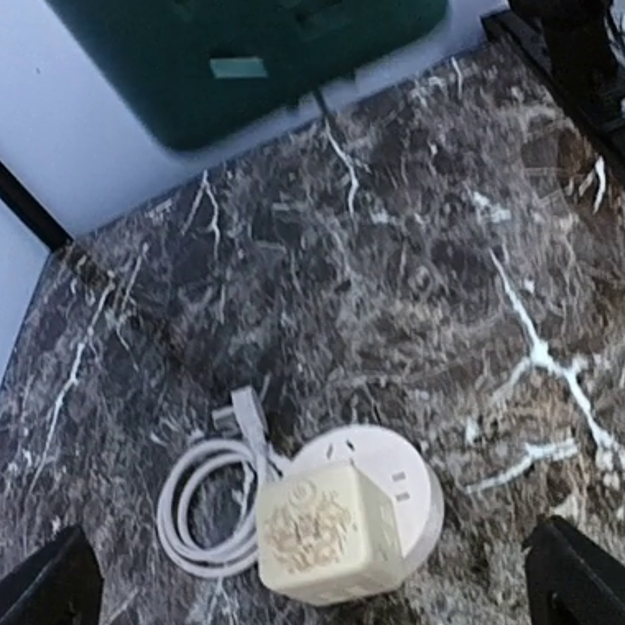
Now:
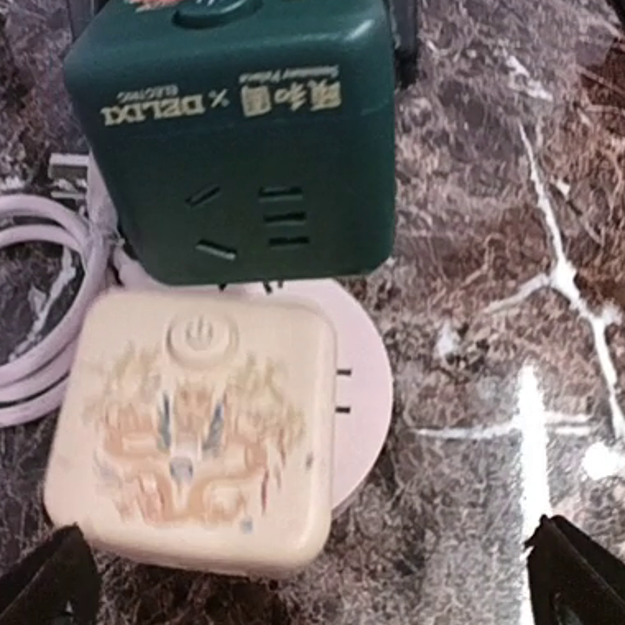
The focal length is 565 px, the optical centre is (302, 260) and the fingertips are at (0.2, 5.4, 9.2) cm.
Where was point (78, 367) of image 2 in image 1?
[257, 523]
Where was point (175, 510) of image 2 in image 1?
[309, 564]
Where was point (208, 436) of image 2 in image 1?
[314, 531]
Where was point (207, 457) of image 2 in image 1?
[316, 539]
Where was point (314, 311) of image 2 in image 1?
[347, 462]
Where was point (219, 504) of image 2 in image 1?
[325, 555]
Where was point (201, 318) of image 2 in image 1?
[297, 485]
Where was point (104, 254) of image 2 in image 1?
[263, 457]
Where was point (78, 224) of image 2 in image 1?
[244, 447]
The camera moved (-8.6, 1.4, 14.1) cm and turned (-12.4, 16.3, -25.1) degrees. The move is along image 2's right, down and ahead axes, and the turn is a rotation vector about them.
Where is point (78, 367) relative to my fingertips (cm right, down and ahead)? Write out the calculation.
In image 1: (257, 523)
Lens distortion: too large to triangulate
Depth by eye ≈ 11.2 cm
Right of the camera ≈ -4.8 cm
Down from the camera ≈ 2.3 cm
Offset = (right, down, depth) - fingertips = (-4.8, 2.3, 11.2) - (0.2, 5.4, 9.2) = (-5.0, -3.1, 2.0) cm
Between the fingers? no
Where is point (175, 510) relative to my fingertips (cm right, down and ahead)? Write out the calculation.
In image 1: (309, 564)
Lens distortion: too large to triangulate
Depth by eye ≈ 9.7 cm
Right of the camera ≈ -2.4 cm
Down from the camera ≈ 4.7 cm
Offset = (right, down, depth) - fingertips = (-2.4, 4.7, 9.7) - (0.2, 5.4, 9.2) = (-2.6, -0.7, 0.5) cm
Between the fingers? maybe
